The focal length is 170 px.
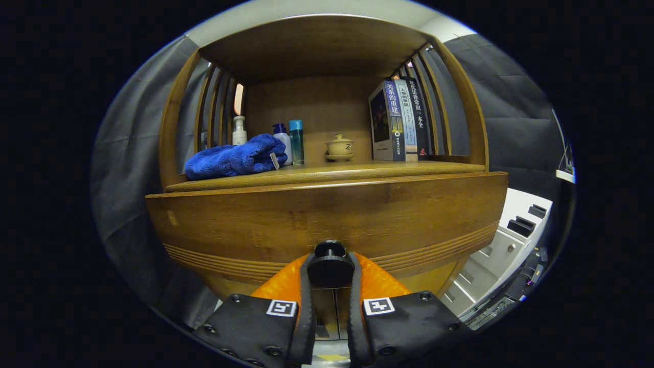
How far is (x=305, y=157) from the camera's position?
56.2cm

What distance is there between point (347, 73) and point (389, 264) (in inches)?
26.45

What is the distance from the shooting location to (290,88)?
492 mm

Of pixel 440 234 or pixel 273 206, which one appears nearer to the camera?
pixel 273 206

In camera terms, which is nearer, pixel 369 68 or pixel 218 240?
pixel 218 240

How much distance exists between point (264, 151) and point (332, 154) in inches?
9.27

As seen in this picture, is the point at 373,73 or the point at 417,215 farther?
the point at 373,73

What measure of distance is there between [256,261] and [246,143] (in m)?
0.219

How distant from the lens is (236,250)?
0.541 feet

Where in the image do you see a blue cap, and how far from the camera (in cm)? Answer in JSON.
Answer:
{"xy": [279, 128], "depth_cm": 45.6}

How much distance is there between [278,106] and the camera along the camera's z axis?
0.509m

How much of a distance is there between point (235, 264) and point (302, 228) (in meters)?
0.115

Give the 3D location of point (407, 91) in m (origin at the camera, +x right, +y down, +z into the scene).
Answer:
(0.198, -0.298, 0.330)

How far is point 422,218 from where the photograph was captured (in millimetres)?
169

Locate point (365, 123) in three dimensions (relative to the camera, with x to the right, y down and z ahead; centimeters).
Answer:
(11.9, -27.0, 53.8)

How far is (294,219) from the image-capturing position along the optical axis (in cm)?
16.0

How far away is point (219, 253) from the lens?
16.6 cm

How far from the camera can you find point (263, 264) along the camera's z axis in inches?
6.58

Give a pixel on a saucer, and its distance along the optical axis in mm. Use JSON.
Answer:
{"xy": [339, 158], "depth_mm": 475}
